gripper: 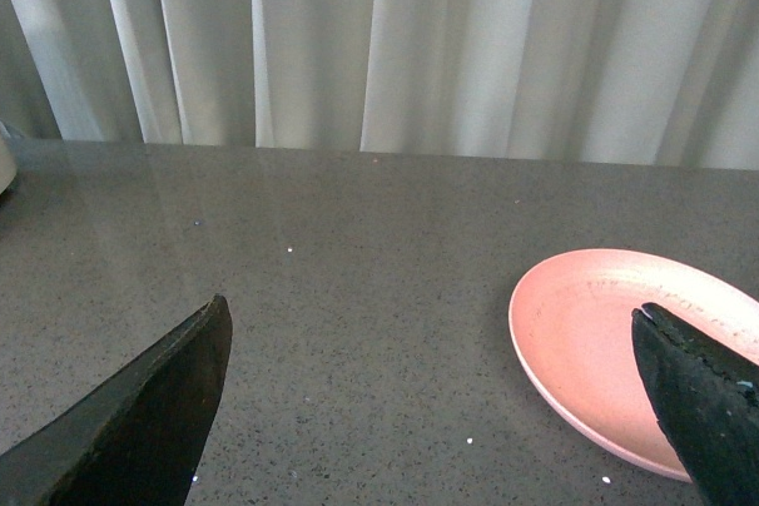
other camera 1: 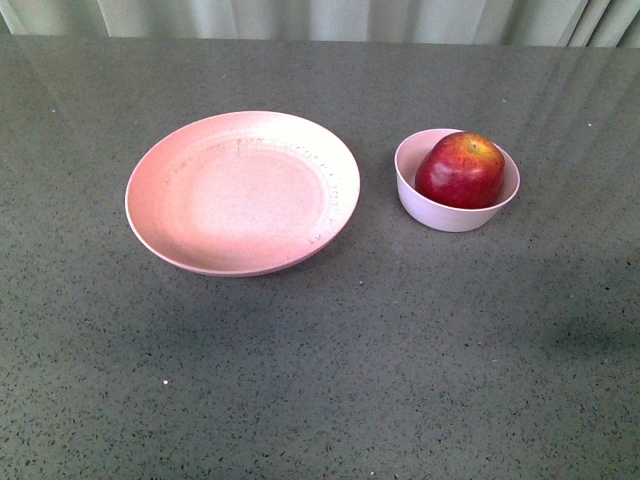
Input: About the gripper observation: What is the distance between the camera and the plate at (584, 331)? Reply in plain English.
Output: In camera coordinates, the plate at (584, 331) has a depth of 423 mm.
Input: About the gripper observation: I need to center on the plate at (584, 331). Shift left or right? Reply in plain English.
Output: The plate at (584, 331) is positioned to the gripper's right.
